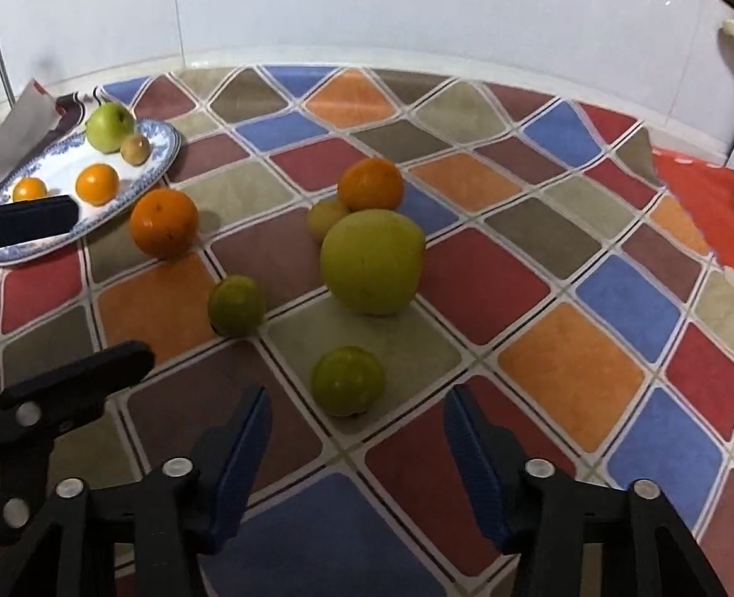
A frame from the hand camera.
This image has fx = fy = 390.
> How long would a straight line from the big green pomelo located at <373, 261> to the blue-patterned plate located at <160, 156> be?
[A] 46 centimeters
[B] 23 centimeters
B
> What's the z-distance of the blue-patterned plate located at <160, 156> from the camera?
[A] 27 centimeters
[B] 52 centimeters
[C] 187 centimeters
[D] 98 centimeters
A
> Where along the depth axis is the green apple located at <109, 126>, counting from the camera?
[A] 81 centimeters
[B] 139 centimeters
[C] 27 centimeters
[D] 47 centimeters
C
> The big green pomelo located at <373, 261> closer than 10 centimeters to the lens?
[A] No
[B] Yes
A
> what depth is the spot at <583, 181> at
[A] 30 centimeters
[B] 16 centimeters
[C] 56 centimeters
A
> The spot at <82, 541> and the spot at <494, 0>: which one is nearer to the camera?
[A] the spot at <82, 541>
[B] the spot at <494, 0>
A
